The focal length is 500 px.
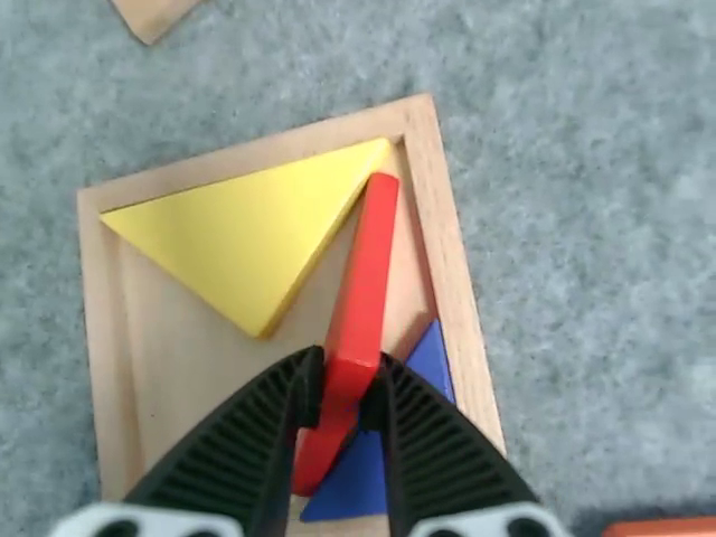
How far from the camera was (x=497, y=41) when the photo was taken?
0.149m

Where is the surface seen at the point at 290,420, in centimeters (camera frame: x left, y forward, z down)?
(1.6, 10.1, 3.0)

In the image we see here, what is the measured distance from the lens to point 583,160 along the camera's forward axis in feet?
0.461

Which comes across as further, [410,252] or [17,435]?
[17,435]

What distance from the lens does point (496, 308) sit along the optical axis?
0.468 ft

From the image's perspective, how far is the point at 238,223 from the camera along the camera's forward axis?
0.154 metres

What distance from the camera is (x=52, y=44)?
0.614 feet

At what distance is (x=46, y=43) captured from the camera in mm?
188

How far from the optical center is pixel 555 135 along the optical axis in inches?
5.63

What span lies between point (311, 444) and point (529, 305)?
0.228 feet

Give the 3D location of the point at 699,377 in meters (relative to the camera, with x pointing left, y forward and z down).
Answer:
(-0.084, 0.130, 0.028)

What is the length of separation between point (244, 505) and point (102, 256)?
0.386 feet

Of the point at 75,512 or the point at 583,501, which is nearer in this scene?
the point at 583,501

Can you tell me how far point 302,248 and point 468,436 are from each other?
7.6 cm

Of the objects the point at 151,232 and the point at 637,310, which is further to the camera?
the point at 151,232

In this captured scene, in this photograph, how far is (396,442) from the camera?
9.4 cm

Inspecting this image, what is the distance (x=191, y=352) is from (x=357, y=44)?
11.1 cm

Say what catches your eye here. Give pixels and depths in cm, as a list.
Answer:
- blue triangle (431, 358): 13.8 cm
- yellow triangle (252, 231): 15.3 cm
